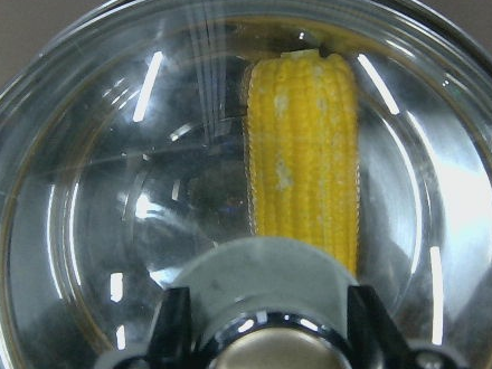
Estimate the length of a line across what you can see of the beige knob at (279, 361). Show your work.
True size ≈ 3.5 cm
Edges: (214, 361), (347, 361)
Apparent size = 347 − 214 = 133 px
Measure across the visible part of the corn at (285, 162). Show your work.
True size ≈ 5.3 cm
Edges: (247, 163), (358, 161)
Apparent size = √((358 − 247)² + (163 − 161)²) = 111 px
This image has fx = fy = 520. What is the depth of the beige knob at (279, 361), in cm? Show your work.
Distance from the camera = focal length × true size ÷ apparent size = 520 × 3.5 ÷ 133 = 13.7 cm
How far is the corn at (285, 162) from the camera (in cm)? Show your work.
Distance from the camera = focal length × true size ÷ apparent size = 520 × 5.3 ÷ 111 = 24.8 cm
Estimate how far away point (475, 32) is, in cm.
32.7
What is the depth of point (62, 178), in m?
0.245
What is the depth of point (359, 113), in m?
0.243
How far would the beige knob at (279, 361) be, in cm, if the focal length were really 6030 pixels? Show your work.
Distance from the camera = focal length × true size ÷ apparent size = 6030 × 3.5 ÷ 133 = 158.7 cm
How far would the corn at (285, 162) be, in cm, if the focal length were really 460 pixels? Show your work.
Distance from the camera = focal length × true size ÷ apparent size = 460 × 5.3 ÷ 111 = 22.0 cm
